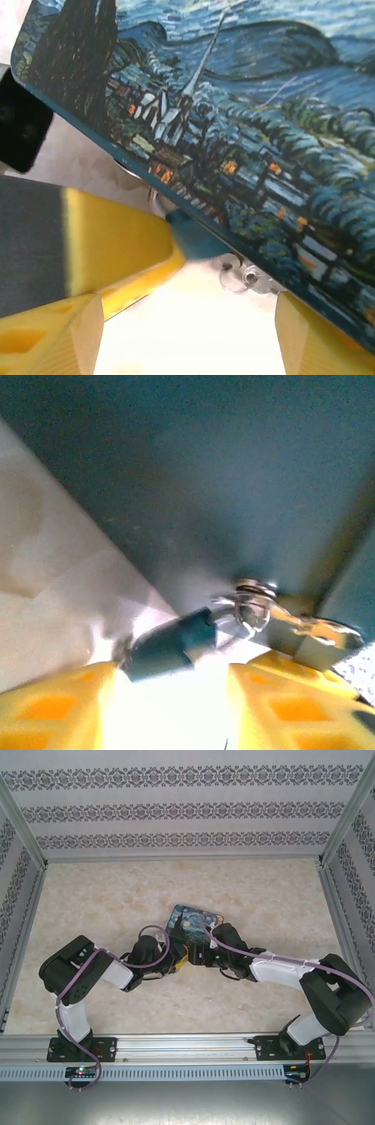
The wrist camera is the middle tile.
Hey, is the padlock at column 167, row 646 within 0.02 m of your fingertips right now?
yes
